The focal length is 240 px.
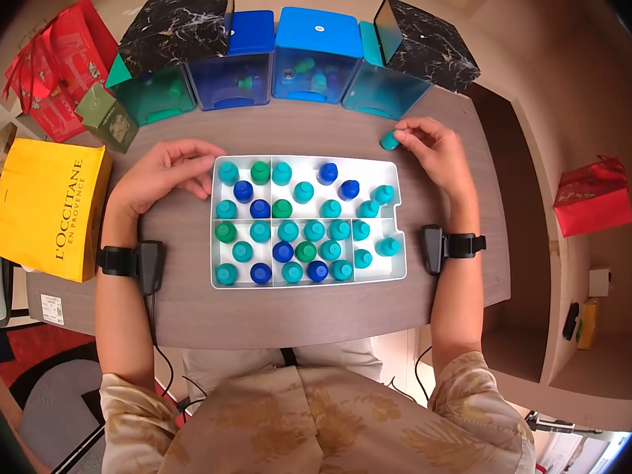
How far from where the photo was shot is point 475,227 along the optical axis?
0.974 ft

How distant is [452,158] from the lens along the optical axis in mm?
288

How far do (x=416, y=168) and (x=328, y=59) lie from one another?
0.25m

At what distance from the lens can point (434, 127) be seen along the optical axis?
0.970 ft

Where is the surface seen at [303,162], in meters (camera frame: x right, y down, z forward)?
(-0.018, -0.105, 0.331)

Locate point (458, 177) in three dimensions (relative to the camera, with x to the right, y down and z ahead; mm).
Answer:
(200, -84, 292)

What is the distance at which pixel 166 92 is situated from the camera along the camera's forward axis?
11.75 inches

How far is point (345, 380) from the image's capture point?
0.35m

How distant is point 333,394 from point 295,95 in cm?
48.5

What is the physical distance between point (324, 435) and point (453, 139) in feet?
1.46

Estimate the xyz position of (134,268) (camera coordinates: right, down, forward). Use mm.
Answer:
(-227, 41, 239)

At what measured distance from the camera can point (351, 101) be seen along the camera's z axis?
0.37 m

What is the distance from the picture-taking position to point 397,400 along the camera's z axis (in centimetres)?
26.0

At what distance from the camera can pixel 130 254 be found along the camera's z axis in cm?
23.4

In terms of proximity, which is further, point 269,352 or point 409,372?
point 409,372

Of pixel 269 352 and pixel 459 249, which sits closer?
pixel 459 249

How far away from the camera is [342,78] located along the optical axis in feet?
1.12

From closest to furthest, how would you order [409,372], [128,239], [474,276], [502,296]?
[128,239], [474,276], [502,296], [409,372]

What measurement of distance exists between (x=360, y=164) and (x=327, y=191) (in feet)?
0.21

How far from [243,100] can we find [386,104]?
0.25 m

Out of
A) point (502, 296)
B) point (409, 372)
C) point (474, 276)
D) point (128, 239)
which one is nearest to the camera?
point (128, 239)

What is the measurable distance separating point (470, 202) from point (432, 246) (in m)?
0.09

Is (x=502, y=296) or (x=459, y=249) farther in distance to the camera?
(x=502, y=296)
